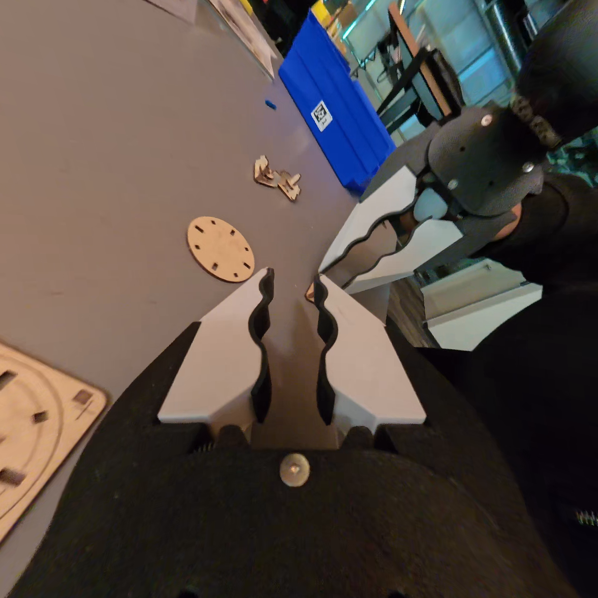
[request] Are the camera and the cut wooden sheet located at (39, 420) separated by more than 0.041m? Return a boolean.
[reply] true
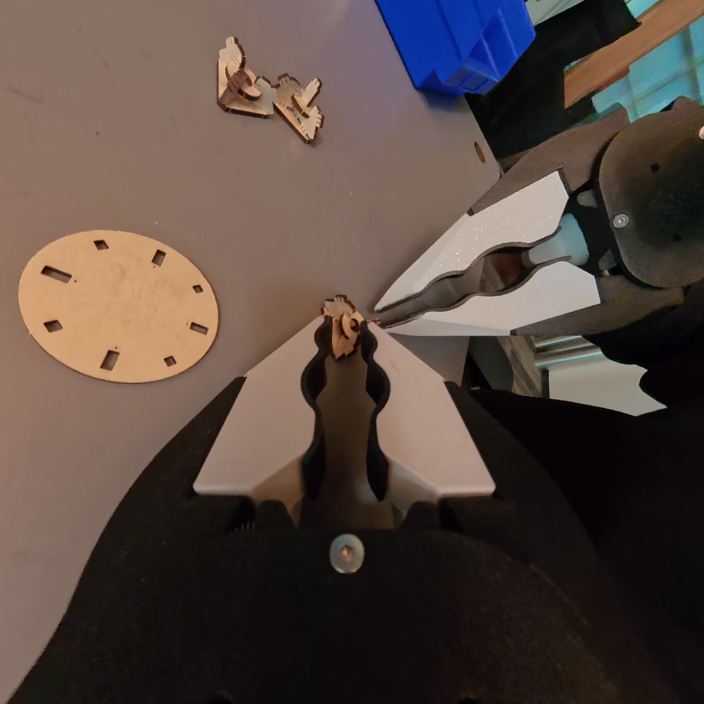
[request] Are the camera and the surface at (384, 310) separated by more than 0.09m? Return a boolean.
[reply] true
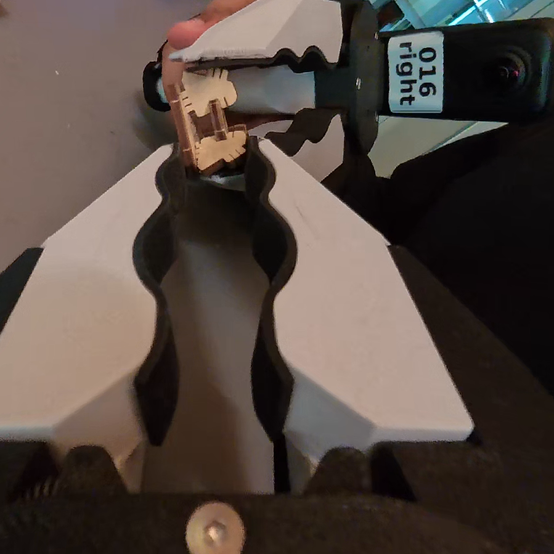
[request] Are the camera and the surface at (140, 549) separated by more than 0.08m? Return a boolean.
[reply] false
